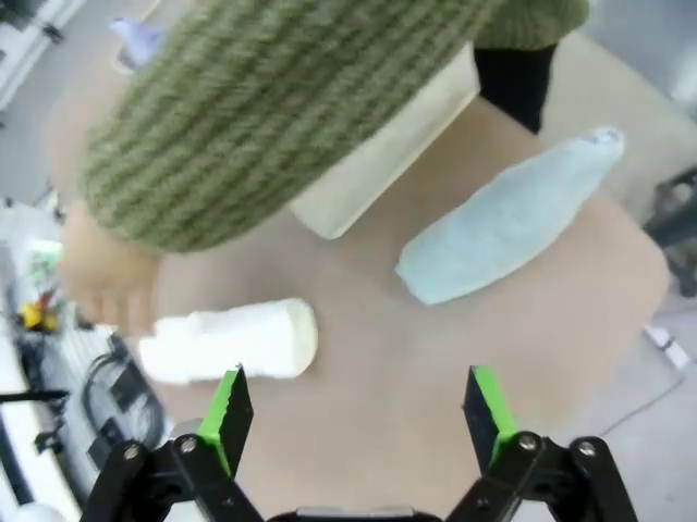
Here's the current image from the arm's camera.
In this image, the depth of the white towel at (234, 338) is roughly 15 inches.
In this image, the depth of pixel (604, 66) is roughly 49 inches.
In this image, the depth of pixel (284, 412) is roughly 18 inches.
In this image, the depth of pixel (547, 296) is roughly 15 inches.
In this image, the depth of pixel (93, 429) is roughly 27 inches.
